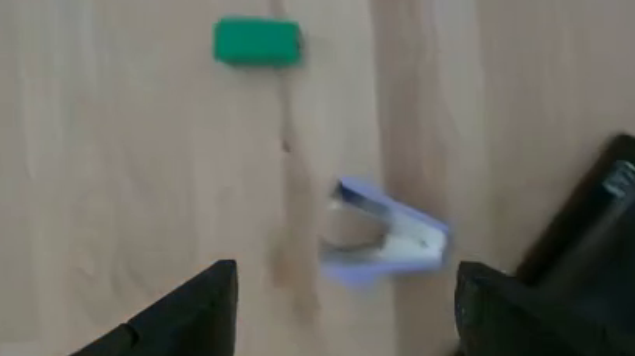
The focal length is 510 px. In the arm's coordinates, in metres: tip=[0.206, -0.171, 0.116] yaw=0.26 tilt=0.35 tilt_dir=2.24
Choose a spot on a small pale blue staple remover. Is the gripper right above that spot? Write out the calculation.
Small pale blue staple remover: at (385, 233)
Where the gripper would land: (358, 220)
Error right in the image ~ 0.012 m
Error up in the image ~ -0.005 m
Image right, in the arm's axes = (cos(yaw), sin(yaw)) = (cos(0.26), sin(0.26)) = (0.966, 0.257)
Image up, in the arm's axes = (-sin(yaw), cos(yaw)) = (-0.257, 0.966)
Move = error right * image right + error up * image up = 0.012 * (0.966, 0.257) + (-0.005) * (-0.257, 0.966) = (0.013, -0.002) m
Target = tip + move = (0.206, -0.171) + (0.013, -0.002) = (0.219, -0.173) m
Length of the move = sqrt(0.013**2 + (-0.002)**2) = 0.013 m
Lined up (within 0.02 m)? 0.013 < 0.02, so yes
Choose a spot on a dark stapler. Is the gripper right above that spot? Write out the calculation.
Dark stapler: at (604, 269)
Where the gripper would land: (358, 220)
Error right in the image ~ 0.088 m
Error up in the image ~ -0.012 m
Image right, in the arm's axes = (cos(yaw), sin(yaw)) = (cos(0.26), sin(0.26)) = (0.966, 0.257)
Image up, in the arm's axes = (-sin(yaw), cos(yaw)) = (-0.257, 0.966)
Move = error right * image right + error up * image up = 0.088 * (0.966, 0.257) + (-0.012) * (-0.257, 0.966) = (0.088, 0.011) m
Target = tip + move = (0.206, -0.171) + (0.088, 0.011) = (0.294, -0.160) m
Length of the move = sqrt(0.088**2 + 0.011**2) = 0.089 m
Lined up (within 0.02 m)? 0.089 >= 0.02, so no
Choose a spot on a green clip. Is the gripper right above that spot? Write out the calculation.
Green clip: at (257, 41)
Where the gripper would land: (358, 220)
Error right in the image ~ -0.045 m
Error up in the image ~ 0.081 m
Image right, in the arm's axes = (cos(yaw), sin(yaw)) = (cos(0.26), sin(0.26)) = (0.966, 0.257)
Image up, in the arm's axes = (-sin(yaw), cos(yaw)) = (-0.257, 0.966)
Move = error right * image right + error up * image up = -0.045 * (0.966, 0.257) + 0.081 * (-0.257, 0.966) = (-0.064, 0.067) m
Target = tip + move = (0.206, -0.171) + (-0.064, 0.067) = (0.142, -0.104) m
Length of the move = sqrt((-0.064)**2 + 0.067**2) = 0.093 m
Lined up (within 0.02 m)? 0.093 >= 0.02, so no
